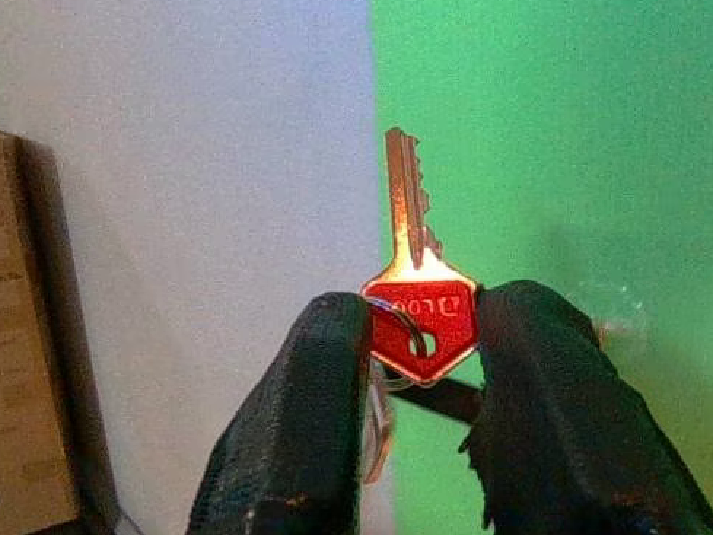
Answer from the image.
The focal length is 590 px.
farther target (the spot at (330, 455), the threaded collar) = not in the image
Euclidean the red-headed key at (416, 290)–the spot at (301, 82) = 17.2 cm
